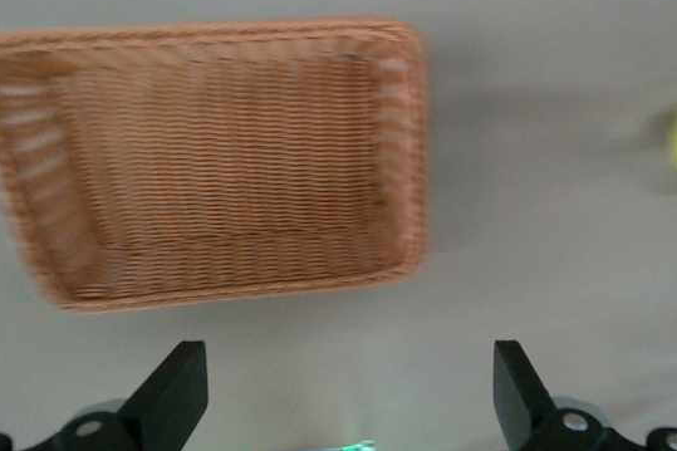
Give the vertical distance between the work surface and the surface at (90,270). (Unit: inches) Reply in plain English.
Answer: It's 1.5 inches up.
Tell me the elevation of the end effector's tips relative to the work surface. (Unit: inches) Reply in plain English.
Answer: The tips are 12.7 inches up.
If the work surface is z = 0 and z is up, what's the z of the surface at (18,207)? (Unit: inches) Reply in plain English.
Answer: It's 2.6 inches up.
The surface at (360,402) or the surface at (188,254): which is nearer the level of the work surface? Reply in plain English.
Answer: It's the surface at (360,402).
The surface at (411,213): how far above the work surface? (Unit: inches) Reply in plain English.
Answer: It's 2.4 inches up.
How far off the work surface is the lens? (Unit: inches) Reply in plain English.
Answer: It's 17.8 inches up.
